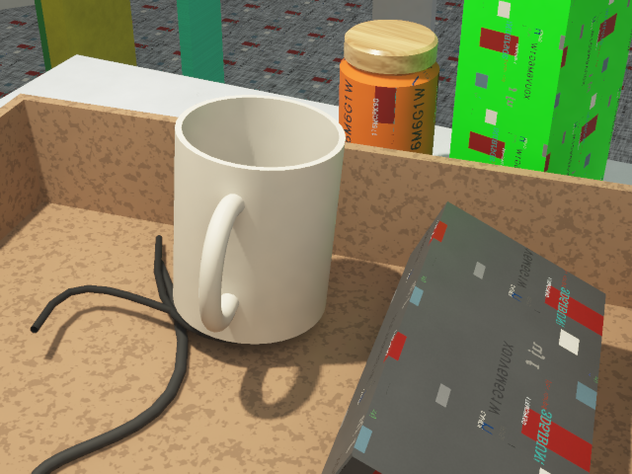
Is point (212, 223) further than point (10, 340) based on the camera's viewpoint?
No

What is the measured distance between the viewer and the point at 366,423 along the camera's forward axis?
33.6cm

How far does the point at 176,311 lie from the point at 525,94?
21.5cm

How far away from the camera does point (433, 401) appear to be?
0.358 meters

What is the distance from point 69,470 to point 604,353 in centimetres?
27.1

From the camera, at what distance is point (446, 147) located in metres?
0.680

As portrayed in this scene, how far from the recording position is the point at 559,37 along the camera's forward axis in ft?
1.533

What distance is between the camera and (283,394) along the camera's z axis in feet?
1.504

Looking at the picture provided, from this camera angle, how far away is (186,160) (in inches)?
16.91

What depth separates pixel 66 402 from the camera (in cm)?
45.3

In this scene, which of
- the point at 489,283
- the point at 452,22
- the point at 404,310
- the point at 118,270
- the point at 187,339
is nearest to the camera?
the point at 404,310

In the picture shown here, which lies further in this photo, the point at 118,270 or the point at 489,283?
the point at 118,270

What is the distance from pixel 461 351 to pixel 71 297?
238 millimetres

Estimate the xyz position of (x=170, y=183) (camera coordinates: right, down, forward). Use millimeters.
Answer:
(-88, -32, 568)

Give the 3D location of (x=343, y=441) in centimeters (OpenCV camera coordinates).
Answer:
(1.0, 7.7, 35.5)

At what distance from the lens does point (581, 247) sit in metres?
0.507

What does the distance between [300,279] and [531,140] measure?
0.494ft
